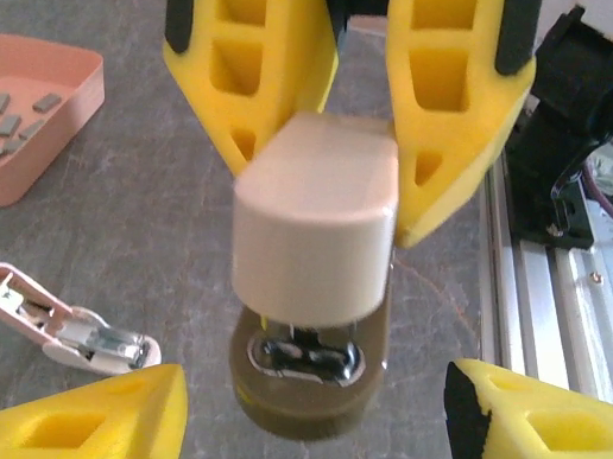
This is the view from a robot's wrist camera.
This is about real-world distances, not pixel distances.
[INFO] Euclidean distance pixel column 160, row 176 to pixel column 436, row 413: 286 mm
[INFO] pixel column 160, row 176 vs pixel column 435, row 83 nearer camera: Pixel column 435, row 83
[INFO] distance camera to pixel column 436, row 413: 296 mm
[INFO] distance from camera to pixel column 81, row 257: 342 mm
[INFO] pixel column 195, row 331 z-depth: 315 mm
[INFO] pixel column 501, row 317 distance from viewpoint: 349 mm
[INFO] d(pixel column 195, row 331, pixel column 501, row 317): 222 mm
